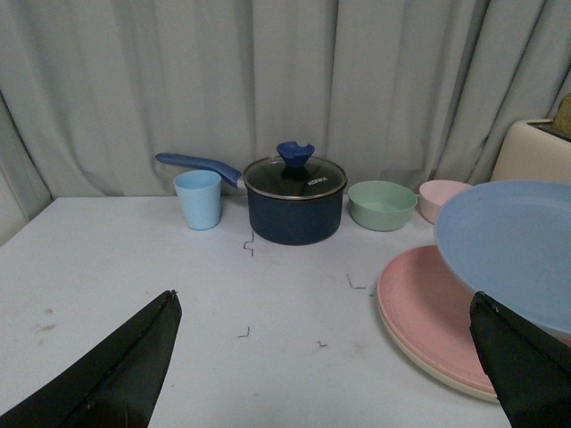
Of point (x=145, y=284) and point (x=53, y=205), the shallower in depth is point (x=145, y=284).
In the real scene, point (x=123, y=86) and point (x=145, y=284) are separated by 31.4 centimetres, point to point.
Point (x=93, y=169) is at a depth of 65.5 centimetres.
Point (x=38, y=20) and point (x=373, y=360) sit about 64.7 centimetres from each other.
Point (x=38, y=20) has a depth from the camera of 51.5 centimetres.
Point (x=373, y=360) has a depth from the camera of 38.2 centimetres.
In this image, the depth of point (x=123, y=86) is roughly 55.7 centimetres.
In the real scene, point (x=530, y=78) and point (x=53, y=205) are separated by 87.7 centimetres, point to point.
